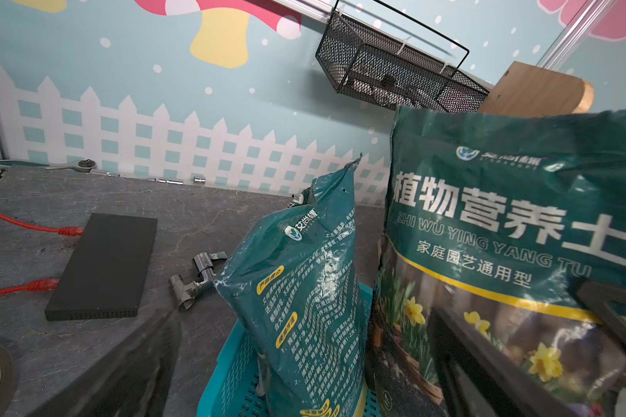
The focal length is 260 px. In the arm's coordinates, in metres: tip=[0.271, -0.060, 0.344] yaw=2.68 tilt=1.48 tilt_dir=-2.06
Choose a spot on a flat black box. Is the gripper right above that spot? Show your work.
Flat black box: at (105, 267)
Where the gripper would land: below the image
Error right in the image: about -0.197 m
Error up in the image: about 0.205 m
Image right, in the arm's axes = (cos(yaw), sin(yaw)) = (cos(2.68), sin(2.68)) = (-0.895, 0.445)
Image up, in the arm's axes = (-sin(yaw), cos(yaw)) = (-0.445, -0.895)
Move = error right * image right + error up * image up = -0.197 * (-0.895, 0.445) + 0.205 * (-0.445, -0.895) = (0.085, -0.271) m
Goal = tip + move = (0.271, -0.060) + (0.085, -0.271) = (0.356, -0.331) m
Distance to move = sqrt(0.085^2 + (-0.271)^2) = 0.284 m
Lined up (within 0.02 m)? 0.284 >= 0.02, so no
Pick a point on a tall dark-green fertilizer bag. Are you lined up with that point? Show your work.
Tall dark-green fertilizer bag: at (508, 214)
Where the gripper would land: below the image
Error right in the image: about 0.181 m
Error up in the image: about 0.117 m
Image right, in the arm's axes = (cos(yaw), sin(yaw)) = (cos(2.68), sin(2.68)) = (-0.895, 0.445)
Image up, in the arm's axes = (-sin(yaw), cos(yaw)) = (-0.445, -0.895)
Move = error right * image right + error up * image up = 0.181 * (-0.895, 0.445) + 0.117 * (-0.445, -0.895) = (-0.214, -0.024) m
Goal = tip + move = (0.271, -0.060) + (-0.214, -0.024) = (0.057, -0.084) m
Distance to move = sqrt((-0.214)^2 + (-0.024)^2) = 0.215 m
Lined up (within 0.02 m)? 0.215 >= 0.02, so no
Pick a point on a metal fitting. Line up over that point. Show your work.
Metal fitting: at (194, 282)
Where the gripper would land: below the image
Error right in the image: about -0.071 m
Error up in the image: about 0.218 m
Image right, in the arm's axes = (cos(yaw), sin(yaw)) = (cos(2.68), sin(2.68)) = (-0.895, 0.445)
Image up, in the arm's axes = (-sin(yaw), cos(yaw)) = (-0.445, -0.895)
Move = error right * image right + error up * image up = -0.071 * (-0.895, 0.445) + 0.218 * (-0.445, -0.895) = (-0.033, -0.227) m
Goal = tip + move = (0.271, -0.060) + (-0.033, -0.227) = (0.238, -0.287) m
Distance to move = sqrt((-0.033)^2 + (-0.227)^2) = 0.229 m
Lined up before moving (within 0.02 m)? 0.229 >= 0.02, so no
